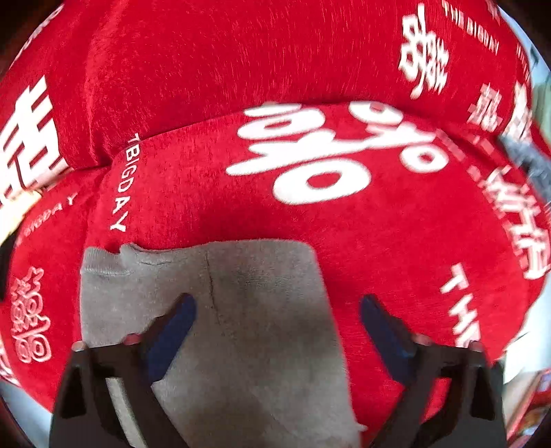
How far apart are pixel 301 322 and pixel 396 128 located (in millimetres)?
364

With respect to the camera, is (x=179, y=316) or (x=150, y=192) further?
(x=150, y=192)

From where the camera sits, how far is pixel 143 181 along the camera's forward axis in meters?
0.26

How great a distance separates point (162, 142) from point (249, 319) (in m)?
0.32

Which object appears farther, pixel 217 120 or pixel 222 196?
pixel 217 120

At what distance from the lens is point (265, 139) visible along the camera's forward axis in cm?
28.0

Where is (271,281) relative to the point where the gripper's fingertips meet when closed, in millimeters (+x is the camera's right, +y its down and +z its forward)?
(-4, -3, 13)

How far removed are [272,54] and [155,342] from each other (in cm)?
34.2

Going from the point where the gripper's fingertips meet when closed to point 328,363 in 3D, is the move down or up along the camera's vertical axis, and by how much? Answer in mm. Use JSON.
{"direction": "down", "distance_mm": 48}

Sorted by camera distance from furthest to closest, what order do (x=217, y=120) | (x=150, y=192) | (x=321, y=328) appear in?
(x=217, y=120) > (x=150, y=192) > (x=321, y=328)

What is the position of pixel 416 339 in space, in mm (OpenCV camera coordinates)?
(57, 43, 66)

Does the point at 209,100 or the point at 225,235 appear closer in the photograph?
the point at 225,235

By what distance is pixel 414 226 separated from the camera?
0.20m

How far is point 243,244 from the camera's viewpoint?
163mm

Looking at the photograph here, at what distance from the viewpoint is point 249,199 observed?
0.23 meters

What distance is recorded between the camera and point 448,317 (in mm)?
158

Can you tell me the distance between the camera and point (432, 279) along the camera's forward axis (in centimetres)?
17.6

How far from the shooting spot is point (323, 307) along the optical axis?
138 mm

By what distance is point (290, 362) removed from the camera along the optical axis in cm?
11.5

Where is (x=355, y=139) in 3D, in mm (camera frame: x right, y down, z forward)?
(117, -142, 279)

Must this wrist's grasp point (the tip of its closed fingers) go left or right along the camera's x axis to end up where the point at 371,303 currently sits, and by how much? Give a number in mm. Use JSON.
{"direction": "right", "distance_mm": 47}

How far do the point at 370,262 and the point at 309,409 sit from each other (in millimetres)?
141

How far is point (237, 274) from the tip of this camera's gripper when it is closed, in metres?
0.03

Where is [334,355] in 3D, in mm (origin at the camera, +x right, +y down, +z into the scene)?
(37, 79, 120)

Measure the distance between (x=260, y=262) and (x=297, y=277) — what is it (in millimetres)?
29

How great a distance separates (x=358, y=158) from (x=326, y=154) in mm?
43

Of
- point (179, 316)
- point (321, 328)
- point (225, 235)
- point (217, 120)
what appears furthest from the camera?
point (217, 120)
